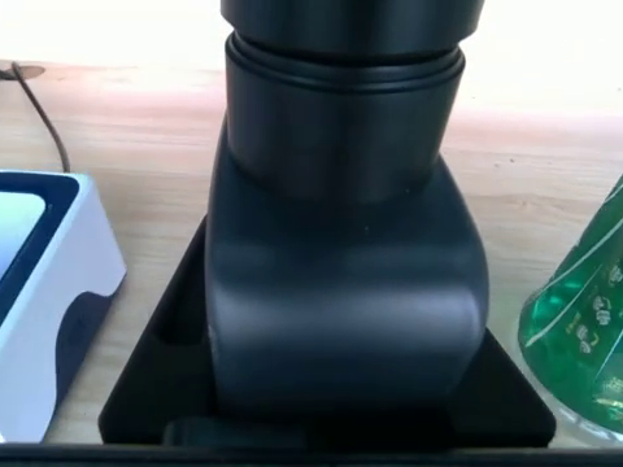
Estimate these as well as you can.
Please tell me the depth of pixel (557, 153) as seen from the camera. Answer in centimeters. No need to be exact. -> Around 40 centimeters
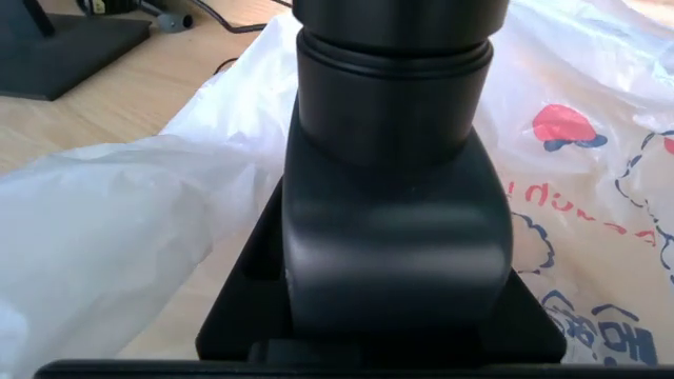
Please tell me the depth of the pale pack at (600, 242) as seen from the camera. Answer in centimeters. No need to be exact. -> Around 17 centimeters
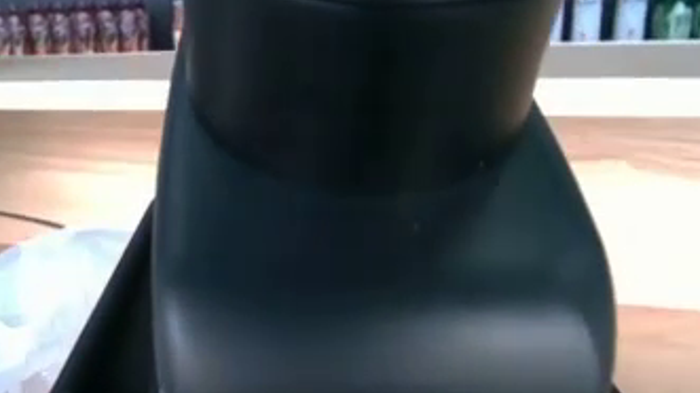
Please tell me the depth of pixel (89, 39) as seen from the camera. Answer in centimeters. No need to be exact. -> Around 188 centimeters
